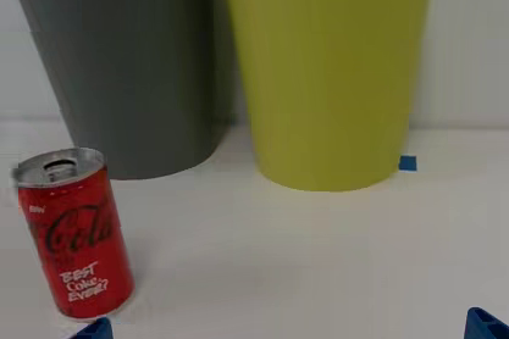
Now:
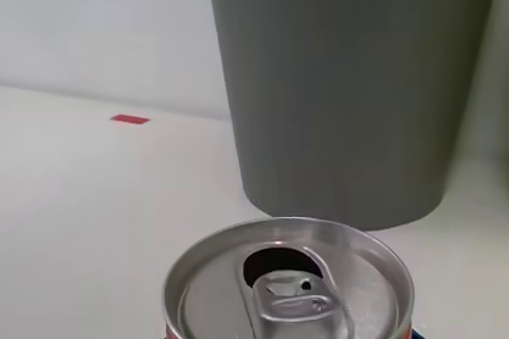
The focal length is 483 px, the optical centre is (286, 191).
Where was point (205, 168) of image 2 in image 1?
hidden
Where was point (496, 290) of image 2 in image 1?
[227, 196]
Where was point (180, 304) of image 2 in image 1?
[24, 180]
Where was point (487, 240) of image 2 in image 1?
[232, 173]
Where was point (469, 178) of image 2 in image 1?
[234, 140]
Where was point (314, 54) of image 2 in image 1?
[102, 74]
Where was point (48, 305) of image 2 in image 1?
out of view
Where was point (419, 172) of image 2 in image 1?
[185, 137]
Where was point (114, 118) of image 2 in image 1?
out of view
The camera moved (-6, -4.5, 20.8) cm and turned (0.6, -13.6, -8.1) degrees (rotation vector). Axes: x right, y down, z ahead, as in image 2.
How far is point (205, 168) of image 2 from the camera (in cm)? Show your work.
In image 1: hidden, so can't triangulate
Estimated depth ~ 40.9 cm
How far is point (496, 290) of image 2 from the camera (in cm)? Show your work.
In image 1: (227, 196)
Lens distortion: small
Without the rotation = (227, 196) rotated by (-0.6, 13.6, 8.1) degrees = (341, 201)
Shift in x = 341 - 496 = -155 px
Pixels from centre = 341 - 286 = 55 px
Depth = (focal length * move right - pixels from centre * move ahead) / shift = (483 * (-6) - 55 * 20.8) / (-155) = (-2898 - 1144) / (-155) = -4042 / (-155) = 26.1 cm
